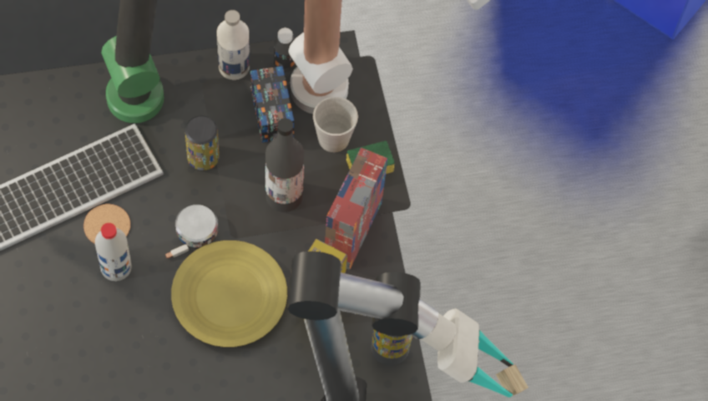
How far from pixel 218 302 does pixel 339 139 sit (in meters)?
0.420

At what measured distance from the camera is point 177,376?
3213 millimetres

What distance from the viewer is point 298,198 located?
335.6 cm

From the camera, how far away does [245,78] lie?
3.519m

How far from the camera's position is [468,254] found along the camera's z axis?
169.96 inches

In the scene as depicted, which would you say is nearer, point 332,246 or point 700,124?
point 332,246

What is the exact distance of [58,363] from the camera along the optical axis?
3213 mm

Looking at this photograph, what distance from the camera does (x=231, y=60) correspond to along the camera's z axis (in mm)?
3446

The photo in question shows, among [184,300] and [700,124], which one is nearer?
[184,300]

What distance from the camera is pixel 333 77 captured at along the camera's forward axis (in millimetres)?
3381

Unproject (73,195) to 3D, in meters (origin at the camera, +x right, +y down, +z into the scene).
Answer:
(-0.574, -0.011, 3.359)

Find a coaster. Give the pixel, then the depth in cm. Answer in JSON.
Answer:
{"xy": [105, 216], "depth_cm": 335.5}

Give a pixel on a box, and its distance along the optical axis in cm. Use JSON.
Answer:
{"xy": [356, 204], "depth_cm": 317.3}

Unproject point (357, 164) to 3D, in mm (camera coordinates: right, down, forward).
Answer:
(7, -69, 3212)

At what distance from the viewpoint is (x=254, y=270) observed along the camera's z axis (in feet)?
10.872

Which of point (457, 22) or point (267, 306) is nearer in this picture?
point (267, 306)

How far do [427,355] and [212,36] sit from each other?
97.4 centimetres

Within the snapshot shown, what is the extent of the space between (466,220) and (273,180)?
1187mm

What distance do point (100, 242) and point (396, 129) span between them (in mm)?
1455
